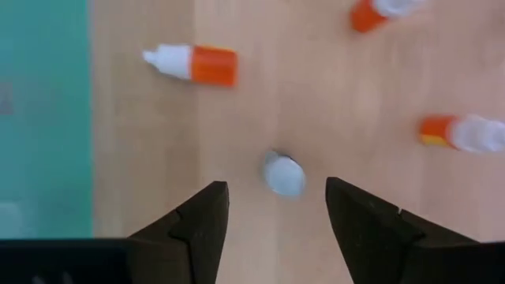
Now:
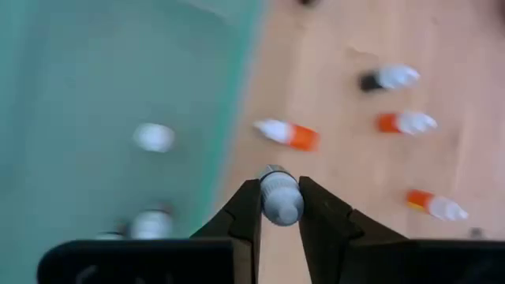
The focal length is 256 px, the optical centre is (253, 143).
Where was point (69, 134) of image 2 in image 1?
out of view
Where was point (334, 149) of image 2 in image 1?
[283, 74]
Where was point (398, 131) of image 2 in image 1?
[379, 19]
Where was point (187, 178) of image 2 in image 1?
[73, 153]
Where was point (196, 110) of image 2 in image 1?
[57, 55]
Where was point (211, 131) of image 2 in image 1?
[87, 82]
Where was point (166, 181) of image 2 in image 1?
[47, 162]
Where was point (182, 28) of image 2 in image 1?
out of view
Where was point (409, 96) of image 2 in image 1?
out of view
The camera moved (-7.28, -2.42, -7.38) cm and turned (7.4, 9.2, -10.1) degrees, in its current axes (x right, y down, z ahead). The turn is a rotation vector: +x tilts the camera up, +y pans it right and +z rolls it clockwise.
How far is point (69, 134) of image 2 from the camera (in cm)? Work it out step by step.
In image 1: out of view, so can't triangulate
Depth by eye: about 17.9 cm
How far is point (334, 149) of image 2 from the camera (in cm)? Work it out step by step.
In image 1: (283, 74)
Lens distortion: small
With the camera's turn undone = (283, 74) rotated by (-7.4, -9.2, 10.1) degrees = (250, 111)
Disparity in x = 250 - 334 = -84 px
Pixels from centre = 250 - 253 = -3 px
Depth = (focal length * move right - pixels from centre * move ahead) / disparity = (256 * (-7.28) - (-3) * (-7.38)) / (-84) = (-1863.68 - 22.14) / (-84) = -1885.82 / (-84) = 22.5 cm
